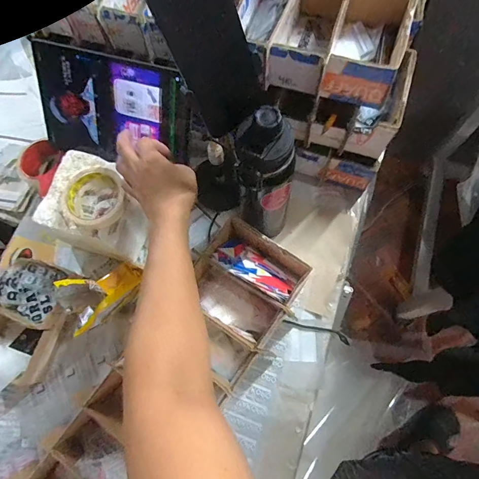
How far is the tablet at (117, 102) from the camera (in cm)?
51.8
